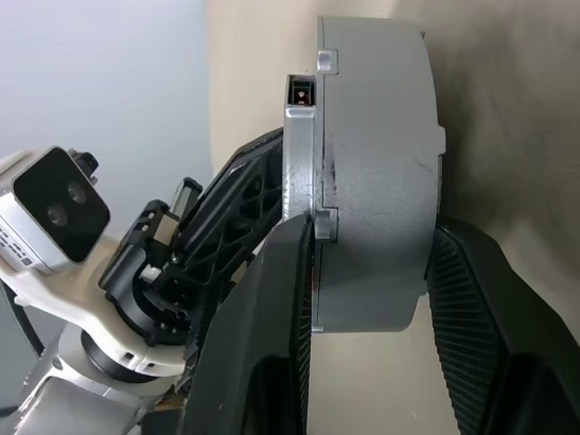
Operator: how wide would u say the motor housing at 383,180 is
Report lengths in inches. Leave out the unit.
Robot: 1.3
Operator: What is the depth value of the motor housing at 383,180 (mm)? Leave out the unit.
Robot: 86
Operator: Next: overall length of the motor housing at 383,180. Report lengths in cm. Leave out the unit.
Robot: 7.7
